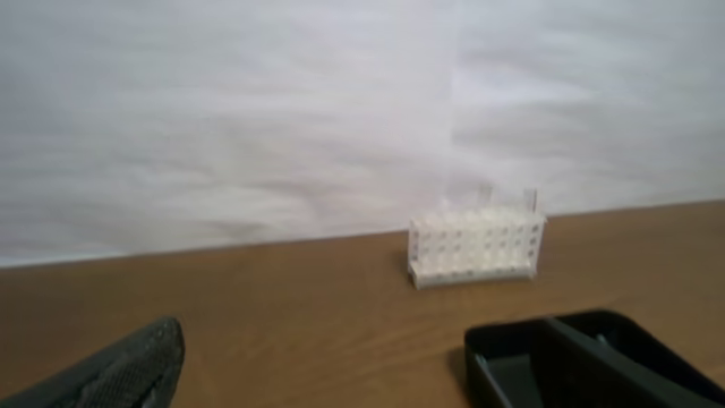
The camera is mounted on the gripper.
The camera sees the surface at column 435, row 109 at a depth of 61.3 cm.
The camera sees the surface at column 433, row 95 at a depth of 60.4 cm.
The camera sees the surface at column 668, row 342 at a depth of 40.5 cm.
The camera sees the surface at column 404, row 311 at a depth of 46.6 cm.
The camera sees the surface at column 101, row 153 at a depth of 55.7 cm.
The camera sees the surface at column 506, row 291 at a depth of 50.0 cm.
